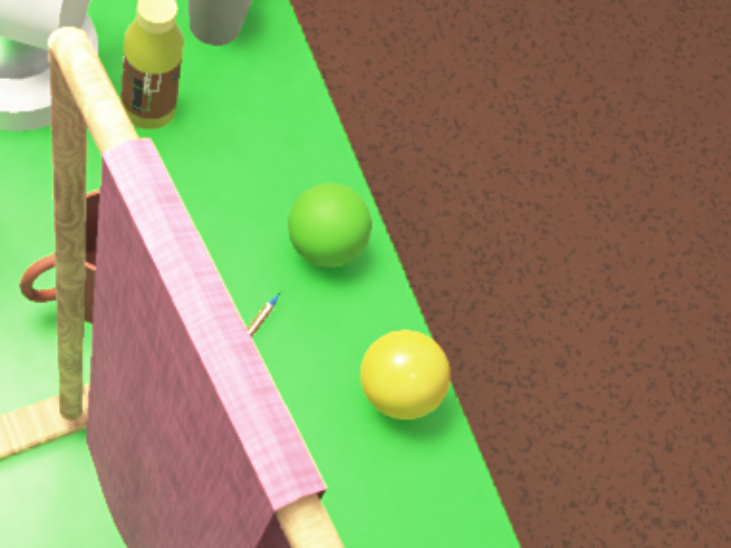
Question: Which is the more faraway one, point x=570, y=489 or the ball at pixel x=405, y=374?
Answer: Point x=570, y=489.

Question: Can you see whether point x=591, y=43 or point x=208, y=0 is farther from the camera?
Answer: Point x=591, y=43.

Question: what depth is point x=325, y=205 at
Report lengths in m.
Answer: 0.949 m.

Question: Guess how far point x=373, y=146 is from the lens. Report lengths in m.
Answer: 1.889 m.

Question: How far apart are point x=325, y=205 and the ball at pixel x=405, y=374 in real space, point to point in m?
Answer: 0.149 m.

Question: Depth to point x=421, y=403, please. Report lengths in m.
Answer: 0.904 m.

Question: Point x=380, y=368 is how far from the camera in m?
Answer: 0.902 m.

